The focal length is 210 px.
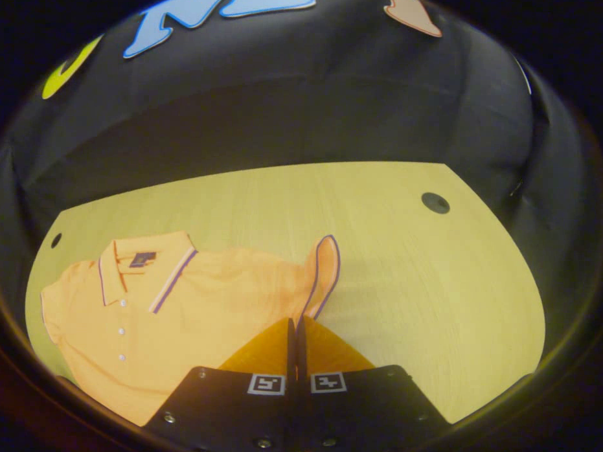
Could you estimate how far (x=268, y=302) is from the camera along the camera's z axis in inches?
7.83

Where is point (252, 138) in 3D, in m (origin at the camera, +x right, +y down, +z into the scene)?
(-0.092, -0.190, 0.357)

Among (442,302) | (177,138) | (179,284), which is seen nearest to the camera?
(442,302)

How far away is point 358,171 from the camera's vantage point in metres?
0.388

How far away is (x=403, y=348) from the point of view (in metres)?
0.149

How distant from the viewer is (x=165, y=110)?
265 millimetres

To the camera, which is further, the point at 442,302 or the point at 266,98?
the point at 266,98

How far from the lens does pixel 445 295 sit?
185 mm

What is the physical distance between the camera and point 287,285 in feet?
0.707

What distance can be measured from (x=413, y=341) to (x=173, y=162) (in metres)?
0.515

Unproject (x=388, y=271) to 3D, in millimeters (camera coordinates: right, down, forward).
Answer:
(101, 58, 220)

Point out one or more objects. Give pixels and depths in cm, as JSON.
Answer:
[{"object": "pale wooden table", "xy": [397, 263], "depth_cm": 22.7}]

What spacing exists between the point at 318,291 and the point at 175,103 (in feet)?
1.344

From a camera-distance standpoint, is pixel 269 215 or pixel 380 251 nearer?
pixel 380 251

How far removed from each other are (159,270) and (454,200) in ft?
1.637

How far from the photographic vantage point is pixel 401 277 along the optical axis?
0.212 meters

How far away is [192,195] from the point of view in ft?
1.155

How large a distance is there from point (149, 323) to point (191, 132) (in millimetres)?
363
